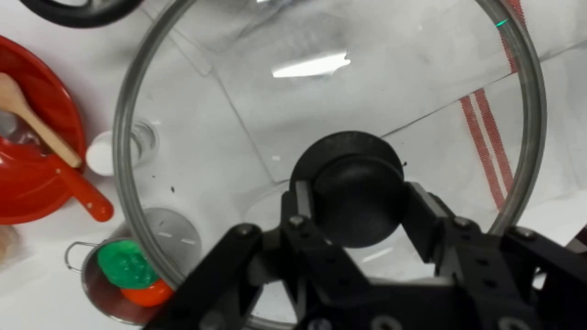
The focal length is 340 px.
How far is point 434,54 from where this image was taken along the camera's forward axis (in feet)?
1.039

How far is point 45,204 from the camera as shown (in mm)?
322

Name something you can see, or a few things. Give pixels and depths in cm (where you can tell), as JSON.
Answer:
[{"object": "handle", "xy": [87, 13]}, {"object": "white bottle", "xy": [101, 156], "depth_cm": 27.2}]

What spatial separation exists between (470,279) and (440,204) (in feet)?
0.189

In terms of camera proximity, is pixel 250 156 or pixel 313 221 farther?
pixel 250 156

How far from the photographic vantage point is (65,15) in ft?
0.675

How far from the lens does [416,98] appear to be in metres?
0.328

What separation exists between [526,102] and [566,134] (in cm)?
19.1

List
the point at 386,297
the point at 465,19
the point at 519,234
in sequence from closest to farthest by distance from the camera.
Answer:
the point at 386,297, the point at 519,234, the point at 465,19

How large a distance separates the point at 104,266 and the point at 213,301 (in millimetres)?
285

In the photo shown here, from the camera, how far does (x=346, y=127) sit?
33.5cm

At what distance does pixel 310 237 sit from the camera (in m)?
0.116

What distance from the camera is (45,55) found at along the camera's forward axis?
312 mm

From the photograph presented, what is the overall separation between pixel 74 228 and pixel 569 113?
52.3cm

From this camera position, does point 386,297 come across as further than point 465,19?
No

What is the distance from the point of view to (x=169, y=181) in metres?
0.351

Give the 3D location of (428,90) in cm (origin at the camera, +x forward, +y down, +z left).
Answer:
(32.6, -7.4, -13.0)

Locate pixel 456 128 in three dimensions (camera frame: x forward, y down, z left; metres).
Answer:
(0.337, -0.038, -0.163)
